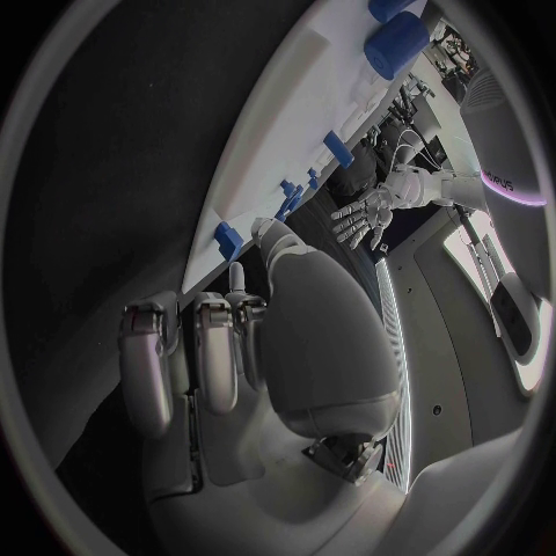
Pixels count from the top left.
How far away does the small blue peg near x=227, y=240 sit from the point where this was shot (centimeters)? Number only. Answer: 13.5
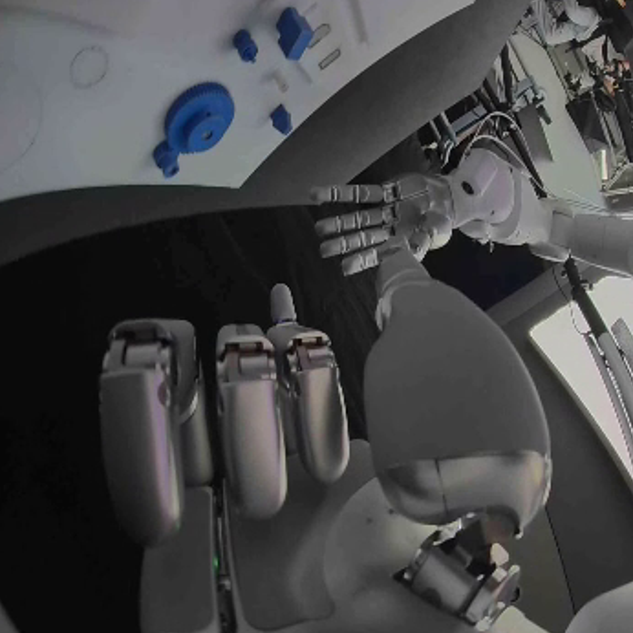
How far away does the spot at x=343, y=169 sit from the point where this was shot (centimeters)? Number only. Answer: 58.5
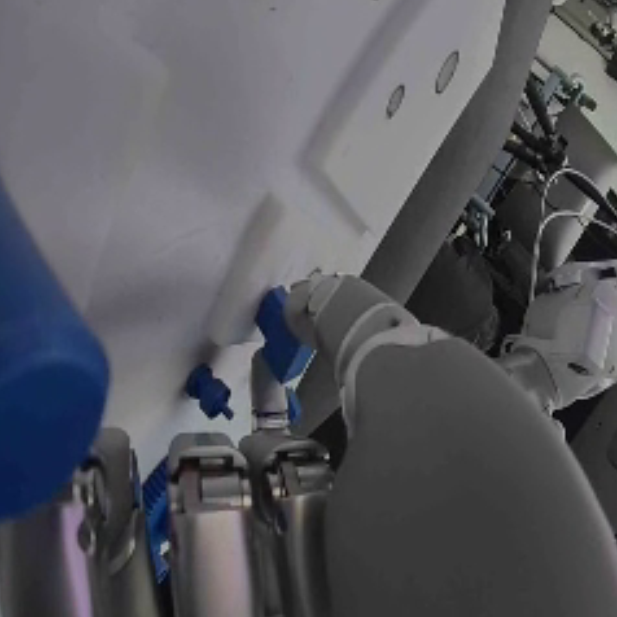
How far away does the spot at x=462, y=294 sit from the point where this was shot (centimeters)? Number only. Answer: 127.3
